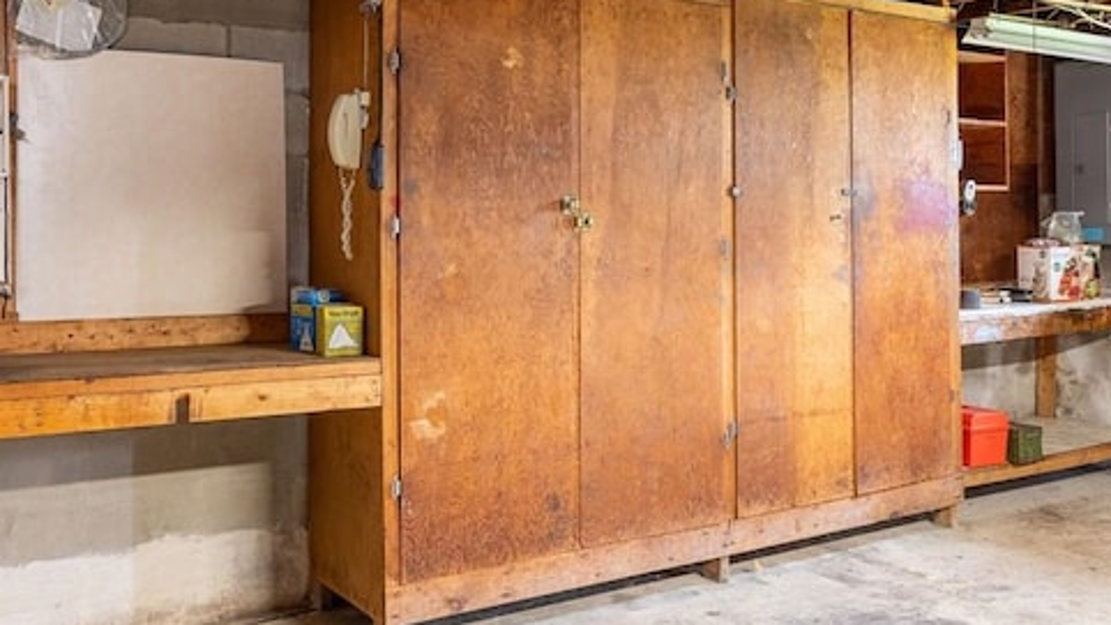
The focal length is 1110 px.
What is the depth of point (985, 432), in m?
5.082
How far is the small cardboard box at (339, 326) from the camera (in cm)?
332.4
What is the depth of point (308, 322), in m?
3.434
